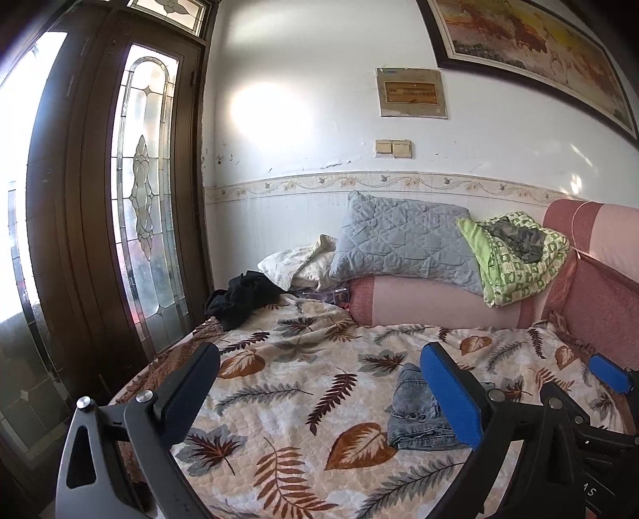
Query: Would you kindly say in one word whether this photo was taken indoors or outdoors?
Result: Indoors
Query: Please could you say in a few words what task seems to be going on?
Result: Handling or tidying clothes and fabrics
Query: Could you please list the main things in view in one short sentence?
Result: There is a leaf-patterned cover, a grey quilted pillow, folded denim, a green checked cloth, black and white cloths, a framed picture, wall switches, and a door with decorative glass.
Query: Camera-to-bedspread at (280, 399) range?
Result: Depth: 51.9 centimetres.
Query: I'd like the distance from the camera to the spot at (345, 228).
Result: Maybe 96.6 centimetres.
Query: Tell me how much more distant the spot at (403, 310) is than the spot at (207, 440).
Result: Approximately 49.1 centimetres.
